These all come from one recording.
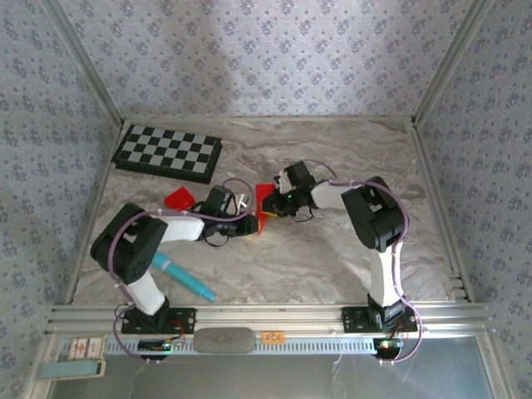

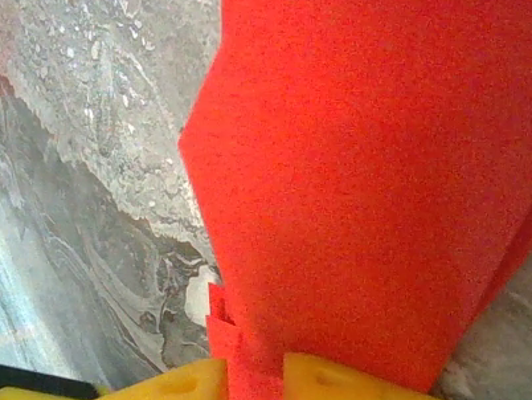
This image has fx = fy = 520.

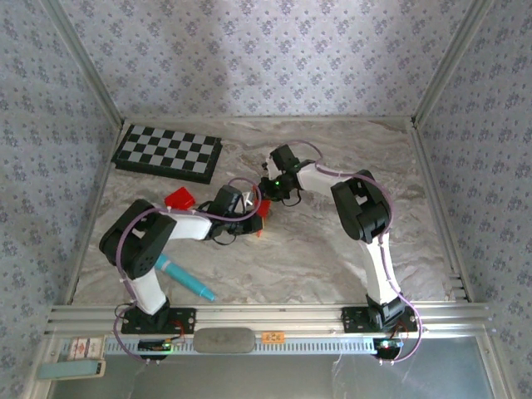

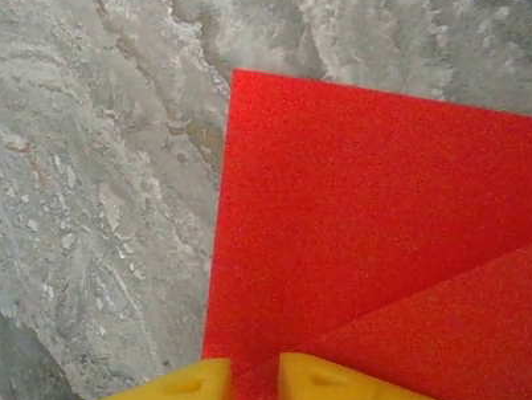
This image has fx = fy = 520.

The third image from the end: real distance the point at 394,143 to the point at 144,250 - 8.3 cm
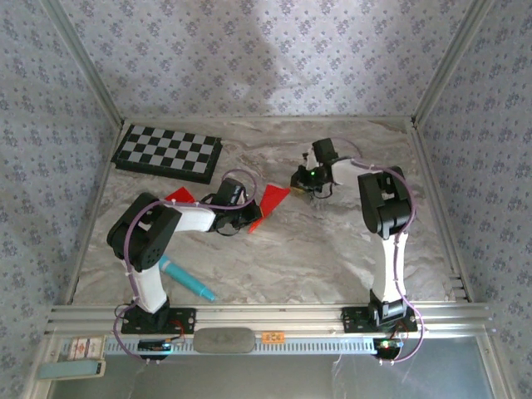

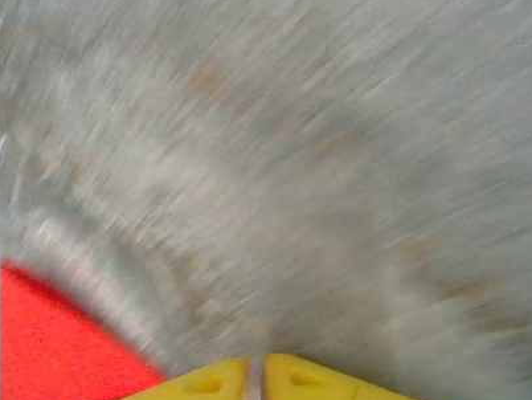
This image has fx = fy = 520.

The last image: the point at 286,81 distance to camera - 8.4 cm
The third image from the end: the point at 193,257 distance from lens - 10.6 cm
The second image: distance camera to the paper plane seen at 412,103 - 6.7 cm
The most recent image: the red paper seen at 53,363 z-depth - 13.6 cm
